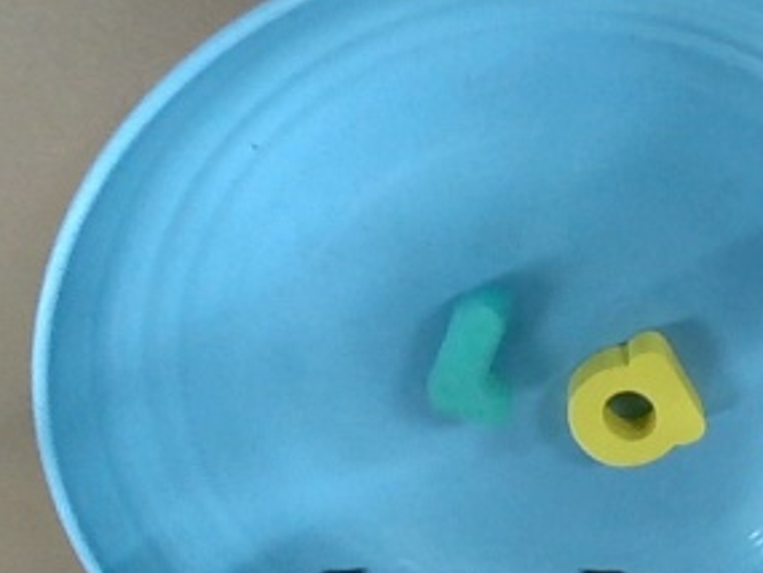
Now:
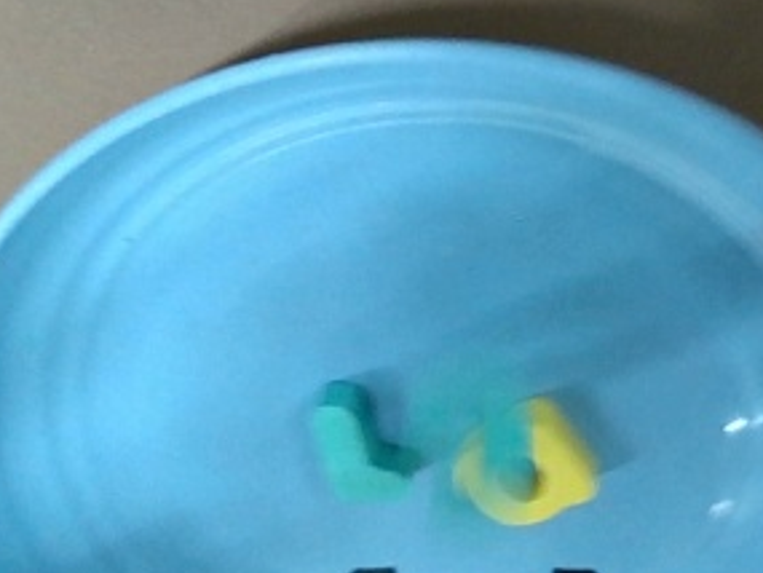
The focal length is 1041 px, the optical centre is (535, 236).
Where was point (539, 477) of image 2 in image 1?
[647, 415]
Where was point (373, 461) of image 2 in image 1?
[480, 388]
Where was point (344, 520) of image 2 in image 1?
[438, 452]
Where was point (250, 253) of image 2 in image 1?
[376, 164]
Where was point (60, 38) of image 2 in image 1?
out of view
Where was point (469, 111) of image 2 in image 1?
[621, 17]
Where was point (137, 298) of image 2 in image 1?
[256, 208]
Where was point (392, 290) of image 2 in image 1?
[516, 210]
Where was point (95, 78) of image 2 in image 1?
out of view
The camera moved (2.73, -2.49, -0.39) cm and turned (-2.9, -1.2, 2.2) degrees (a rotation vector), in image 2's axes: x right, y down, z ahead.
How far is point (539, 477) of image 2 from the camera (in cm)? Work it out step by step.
Same point in image 1: (647, 415)
Lens distortion: small
Without the rotation = (647, 415) rotated by (2.9, 1.2, -2.2) degrees = (674, 357)
Parallax in x = 674 − 539 = 135 px
Pixels from centre = 674 − 535 = 139 px
Depth = (focal length × move right − pixels from centre × move ahead) / parallax = (1041 × 2.73 − 139 × (-0.39)) / 135 = (2841.93 − (-54.21)) / 135 = 2896.14 / 135 = 21.5 cm
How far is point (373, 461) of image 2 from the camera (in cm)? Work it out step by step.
Same point in image 1: (480, 388)
Lens distortion: small
Without the rotation = (480, 388) rotated by (2.9, 1.2, -2.2) degrees = (507, 336)
Parallax in x = 507 − 373 = 134 px
Pixels from centre = 507 − 535 = -28 px
Depth = (focal length × move right − pixels from centre × move ahead) / parallax = (1041 × 2.73 − (-28) × (-0.39)) / 134 = (2841.93 − 10.92) / 134 = 2831.01 / 134 = 21.1 cm
